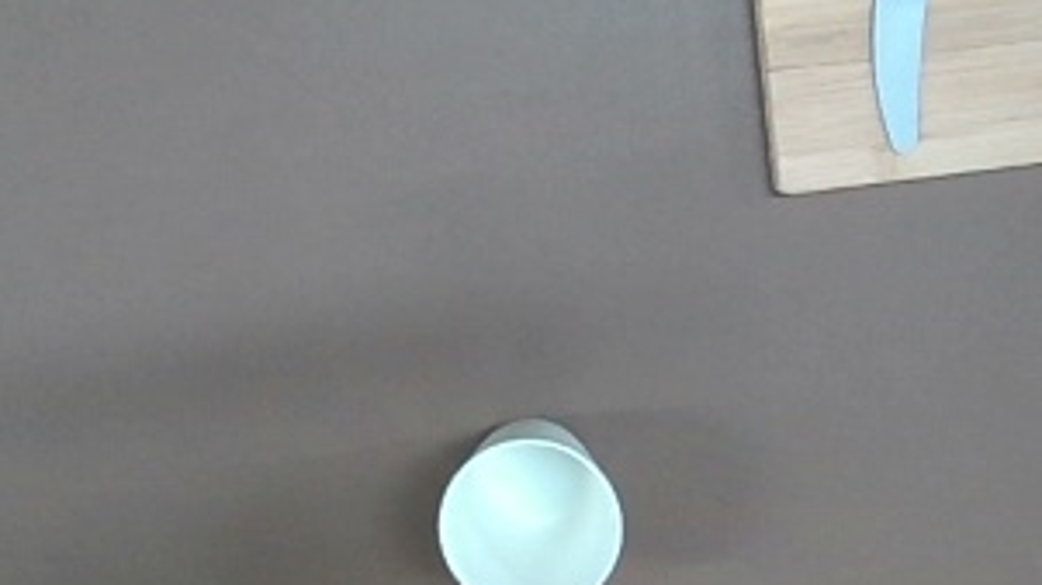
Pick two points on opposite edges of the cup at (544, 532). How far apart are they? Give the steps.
Real size ≈ 7.5 cm
Edges: (464, 468), (605, 581)
Apparent size = √((605 - 464)² + (581 - 468)²) = 181 px
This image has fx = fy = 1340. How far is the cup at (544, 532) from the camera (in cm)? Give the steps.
Distance = focal length · real size / apparent size = 1340 · 7.5 / 181 = 55.5 cm
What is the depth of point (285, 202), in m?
0.61
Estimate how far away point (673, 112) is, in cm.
60.8
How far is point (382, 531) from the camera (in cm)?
64.4
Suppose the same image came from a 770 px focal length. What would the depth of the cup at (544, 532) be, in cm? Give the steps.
Distance = focal length · real size / apparent size = 770 · 7.5 / 181 = 31.9 cm
